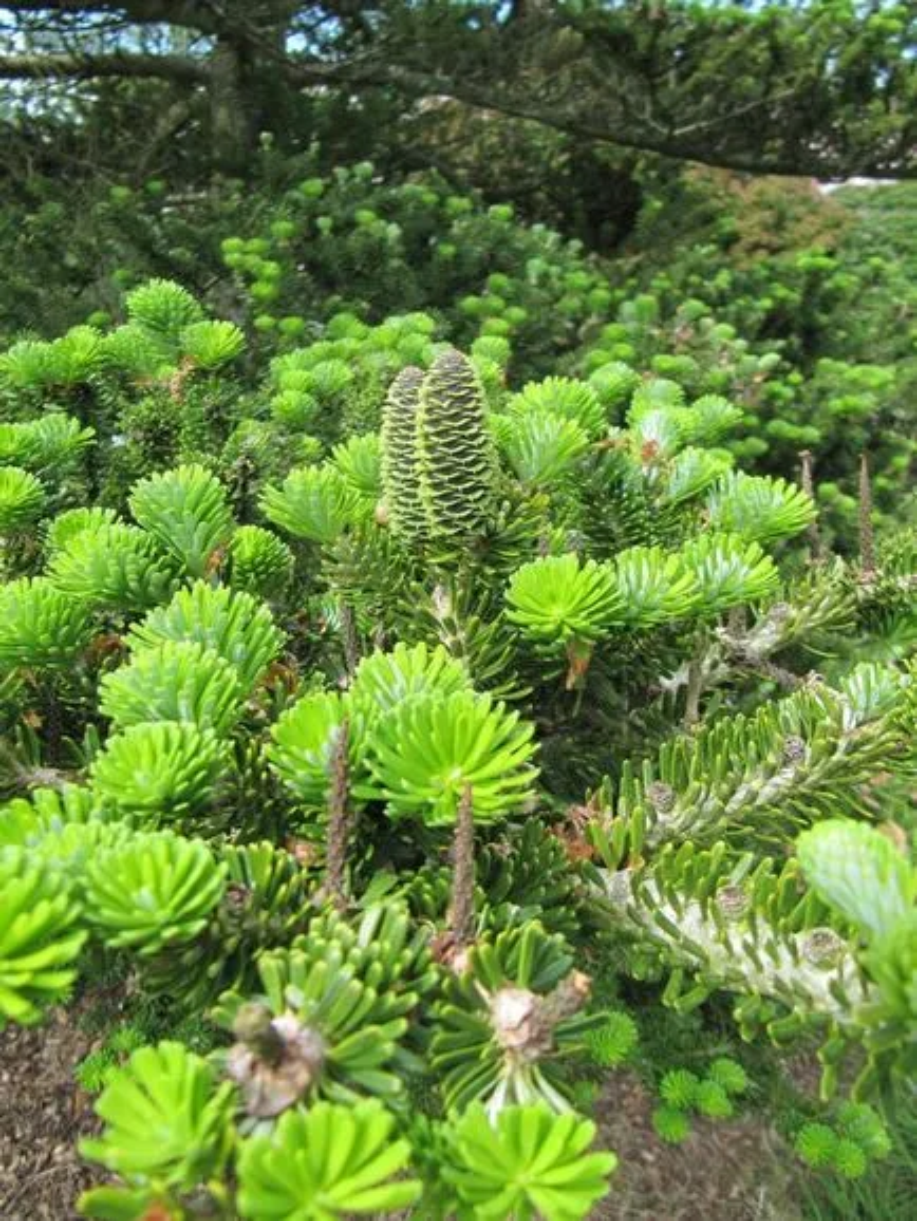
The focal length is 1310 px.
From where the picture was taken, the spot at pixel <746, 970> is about 311 mm away.
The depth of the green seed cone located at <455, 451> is 392 mm.
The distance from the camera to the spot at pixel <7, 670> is 379 mm.
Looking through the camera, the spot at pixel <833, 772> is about 378 mm away.
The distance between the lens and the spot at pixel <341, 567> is 410 mm.
